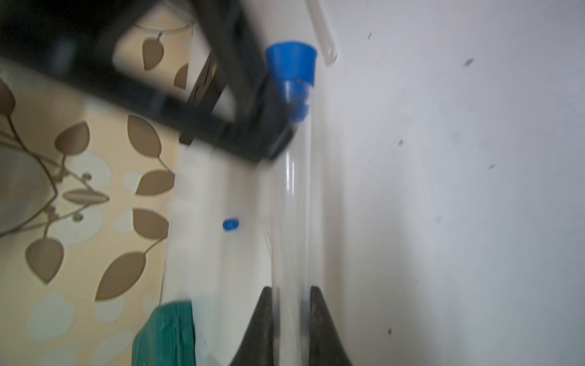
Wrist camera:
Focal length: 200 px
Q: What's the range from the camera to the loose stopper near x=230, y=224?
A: 0.289 meters, roughly.
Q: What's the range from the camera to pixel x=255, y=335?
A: 0.064 meters, roughly.
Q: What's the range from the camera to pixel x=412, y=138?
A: 0.145 meters, roughly.
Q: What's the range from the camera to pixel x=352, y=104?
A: 0.184 meters, roughly.
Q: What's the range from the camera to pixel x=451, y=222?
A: 0.123 meters, roughly.
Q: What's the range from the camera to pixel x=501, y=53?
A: 0.118 meters, roughly.
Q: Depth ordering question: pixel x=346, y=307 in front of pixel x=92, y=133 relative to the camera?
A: Yes
